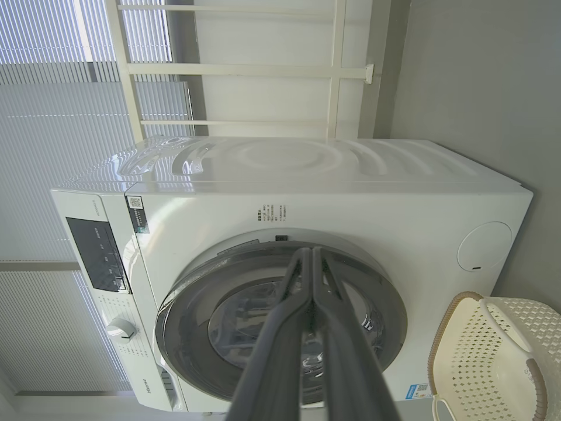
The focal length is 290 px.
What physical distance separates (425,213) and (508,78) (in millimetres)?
323

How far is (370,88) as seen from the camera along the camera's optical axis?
1.01 meters

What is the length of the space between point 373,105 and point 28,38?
4.248 feet

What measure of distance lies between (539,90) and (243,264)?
1.779ft

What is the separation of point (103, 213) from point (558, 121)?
2.293 feet

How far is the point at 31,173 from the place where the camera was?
1295 mm

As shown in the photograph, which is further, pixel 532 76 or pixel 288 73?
pixel 288 73

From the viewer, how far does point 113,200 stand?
16.99 inches

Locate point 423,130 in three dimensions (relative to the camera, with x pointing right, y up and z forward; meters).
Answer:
(0.419, 0.236, 0.812)

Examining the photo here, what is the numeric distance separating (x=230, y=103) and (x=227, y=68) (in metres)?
0.12

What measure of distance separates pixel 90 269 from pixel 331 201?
0.41 m

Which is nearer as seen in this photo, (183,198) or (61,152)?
(183,198)

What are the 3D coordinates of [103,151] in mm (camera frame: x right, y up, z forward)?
(-740, 250, 1251)

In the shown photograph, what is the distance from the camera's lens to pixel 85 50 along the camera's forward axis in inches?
43.14

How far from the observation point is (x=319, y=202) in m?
0.43

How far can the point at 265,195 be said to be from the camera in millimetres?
431

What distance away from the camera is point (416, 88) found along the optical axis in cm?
84.5

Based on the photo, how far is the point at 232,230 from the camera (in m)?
0.45

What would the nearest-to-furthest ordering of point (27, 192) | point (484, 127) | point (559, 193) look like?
point (559, 193), point (484, 127), point (27, 192)

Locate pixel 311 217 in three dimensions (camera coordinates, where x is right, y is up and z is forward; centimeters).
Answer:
(4.8, -1.1, 43.7)

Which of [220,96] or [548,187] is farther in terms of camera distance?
[220,96]

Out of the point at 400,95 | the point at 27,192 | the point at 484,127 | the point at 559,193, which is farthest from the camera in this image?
the point at 27,192

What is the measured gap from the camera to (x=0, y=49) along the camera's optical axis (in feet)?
3.60
